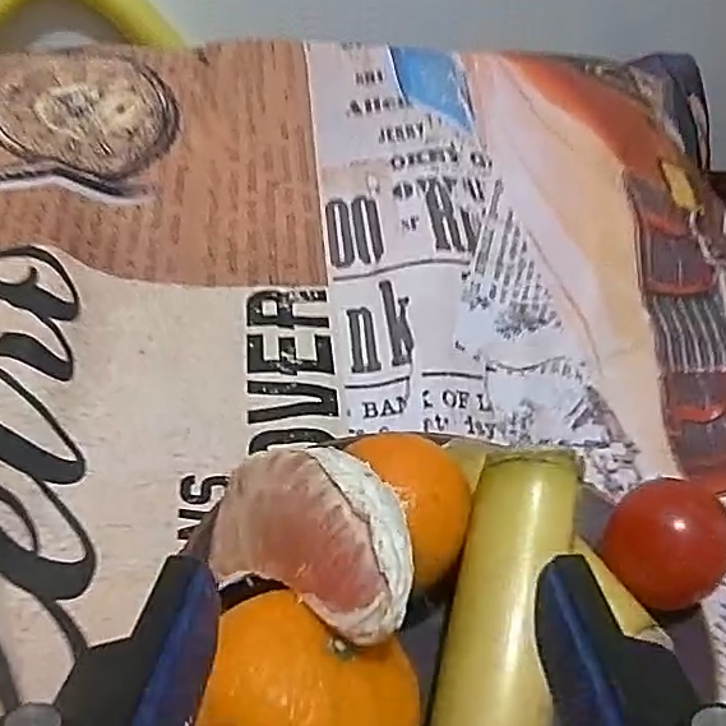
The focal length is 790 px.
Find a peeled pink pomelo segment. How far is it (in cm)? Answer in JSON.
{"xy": [304, 517], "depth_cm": 21.9}
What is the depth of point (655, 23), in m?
1.40
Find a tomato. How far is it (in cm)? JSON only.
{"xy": [666, 545], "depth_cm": 25.8}
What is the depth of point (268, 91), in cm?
51.4
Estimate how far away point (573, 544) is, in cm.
24.1
